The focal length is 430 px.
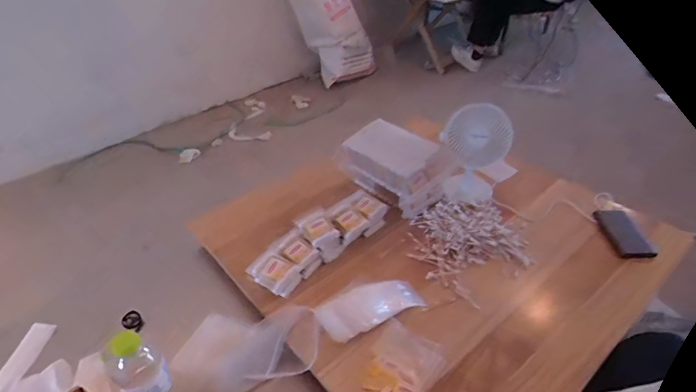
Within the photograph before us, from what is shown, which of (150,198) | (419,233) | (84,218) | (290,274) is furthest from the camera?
(150,198)

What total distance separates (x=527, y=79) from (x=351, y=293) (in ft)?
6.43

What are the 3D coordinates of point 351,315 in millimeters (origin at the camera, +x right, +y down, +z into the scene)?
(6, 203, 728)

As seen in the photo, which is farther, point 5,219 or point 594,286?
point 5,219

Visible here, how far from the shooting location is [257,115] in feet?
7.34

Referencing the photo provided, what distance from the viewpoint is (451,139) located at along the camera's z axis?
0.93m

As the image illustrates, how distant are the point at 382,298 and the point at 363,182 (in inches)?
14.14

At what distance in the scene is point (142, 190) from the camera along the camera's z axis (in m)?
2.20

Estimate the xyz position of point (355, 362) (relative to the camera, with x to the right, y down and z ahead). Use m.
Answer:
(0.012, 0.263, 0.680)

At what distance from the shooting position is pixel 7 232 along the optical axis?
51.65 inches

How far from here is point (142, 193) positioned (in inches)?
86.49

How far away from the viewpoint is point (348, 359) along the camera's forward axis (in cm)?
68.3

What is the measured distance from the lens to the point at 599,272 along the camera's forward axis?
83.0 cm

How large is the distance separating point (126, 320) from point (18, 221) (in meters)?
0.81

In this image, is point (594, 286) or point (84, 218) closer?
point (594, 286)

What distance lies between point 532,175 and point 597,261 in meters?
0.30

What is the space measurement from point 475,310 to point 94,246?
1.33 m

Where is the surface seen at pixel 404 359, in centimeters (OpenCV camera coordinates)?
(9.1, 26.3, 69.3)

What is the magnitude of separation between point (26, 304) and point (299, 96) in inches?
63.86

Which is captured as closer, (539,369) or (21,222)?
(539,369)

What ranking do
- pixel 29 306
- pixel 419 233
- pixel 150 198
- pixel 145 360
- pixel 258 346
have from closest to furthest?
pixel 145 360 → pixel 258 346 → pixel 419 233 → pixel 29 306 → pixel 150 198

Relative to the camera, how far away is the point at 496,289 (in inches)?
31.75

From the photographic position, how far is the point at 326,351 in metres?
0.70
